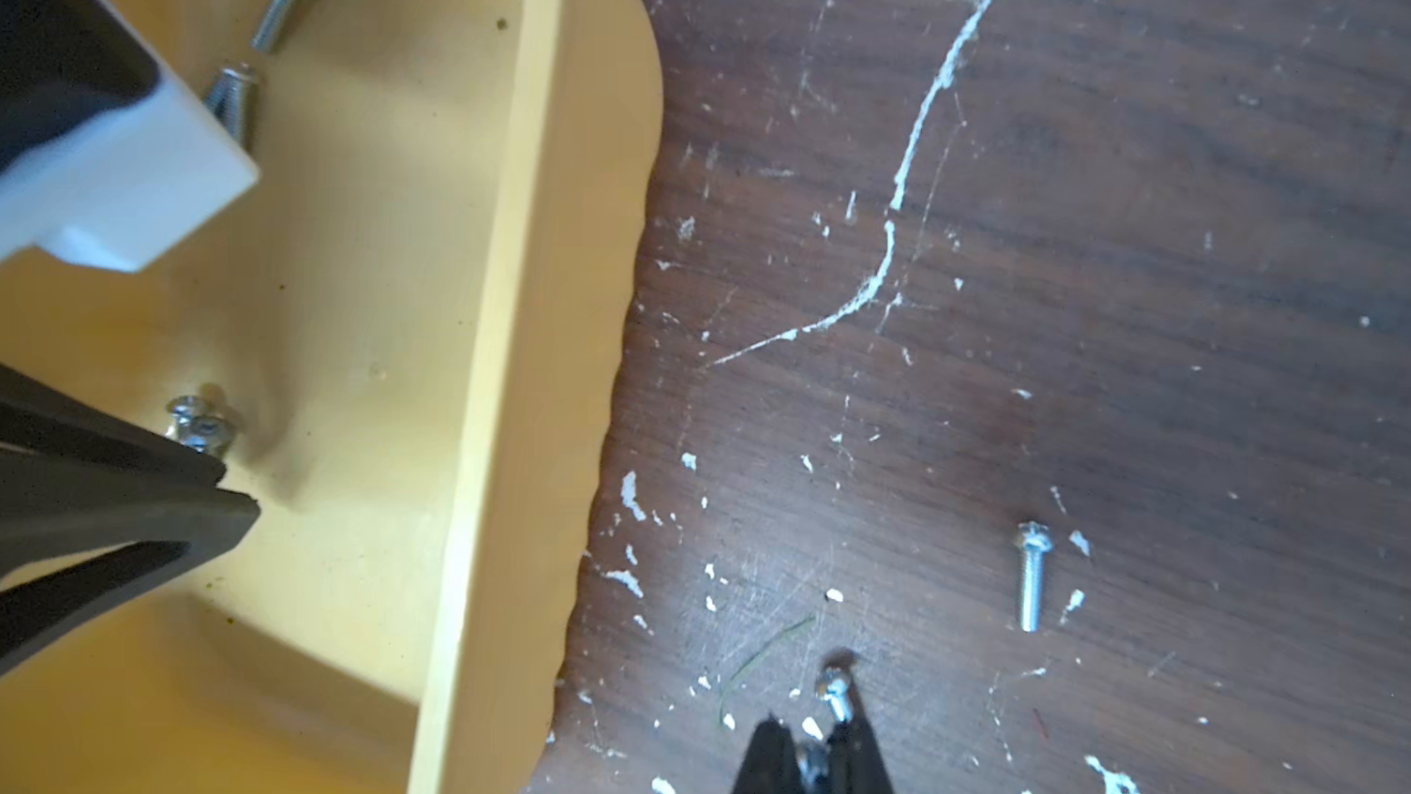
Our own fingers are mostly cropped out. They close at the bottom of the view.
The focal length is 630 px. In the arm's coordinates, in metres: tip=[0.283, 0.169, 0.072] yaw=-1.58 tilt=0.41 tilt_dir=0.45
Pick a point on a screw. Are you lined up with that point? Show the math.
Screw: pixel (838, 689)
Where the gripper would land: (850, 598)
Gap right in the image ≈ -0.003 m
Gap up in the image ≈ -0.021 m
Image right, in the arm's axes = (cos(yaw), sin(yaw)) = (cos(-1.58), sin(-1.58)) = (-0.009, -1.000)
Image up, in the arm's axes = (-sin(yaw), cos(yaw)) = (1.000, -0.009)
Move = gap right × image right + gap up × image up = -0.003 × (-0.009, -1.000) + (-0.021) × (1.000, -0.009) = (-0.021, 0.003) m
Goal = tip + move = (0.283, 0.169) + (-0.021, 0.003) = (0.262, 0.172) m
Length of the move = √((-0.021)² + 0.003²) = 0.021 m
Lined up (within 0.02 m)? 0.021 ≥ 0.02, so no
